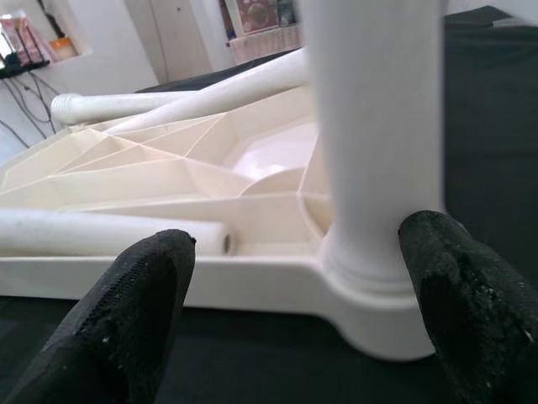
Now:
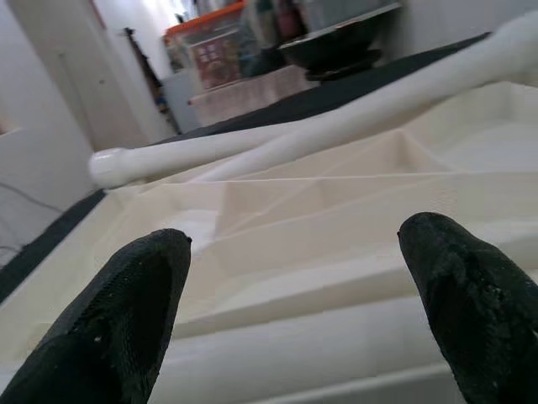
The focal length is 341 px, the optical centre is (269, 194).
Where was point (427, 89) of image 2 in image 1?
[268, 82]
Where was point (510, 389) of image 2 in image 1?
on the gripper
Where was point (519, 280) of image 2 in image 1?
on the gripper
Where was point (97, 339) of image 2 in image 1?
on the gripper
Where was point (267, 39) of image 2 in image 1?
out of view
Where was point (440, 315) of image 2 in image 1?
on the gripper
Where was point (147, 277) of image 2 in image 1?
on the gripper
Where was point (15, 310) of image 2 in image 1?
out of view
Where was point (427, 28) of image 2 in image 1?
out of view
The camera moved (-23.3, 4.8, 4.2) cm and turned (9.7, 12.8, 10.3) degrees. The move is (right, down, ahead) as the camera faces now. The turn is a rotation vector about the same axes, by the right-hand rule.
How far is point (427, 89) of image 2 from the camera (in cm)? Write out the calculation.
Match in image 1: (268, 82)
Lens distortion: small
With the camera's turn undone = (268, 82) rotated by (-9.7, -12.8, -10.3) degrees = (177, 149)
Parallax in x = 177 − 427 = -250 px
Pixels from centre = 177 − 269 = -92 px
Depth = (focal length × move right − pixels from centre × move ahead) ÷ parallax = (341 × (-23.3) − (-92) × 4.2) ÷ (-250) = (-7945.3 − (-386.4)) ÷ (-250) = -7558.9 ÷ (-250) = 30.2 cm
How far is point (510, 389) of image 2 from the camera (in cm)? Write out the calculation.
Match in image 1: it moves with the camera, so can't triangulate
Depth ≈ 5.9 cm
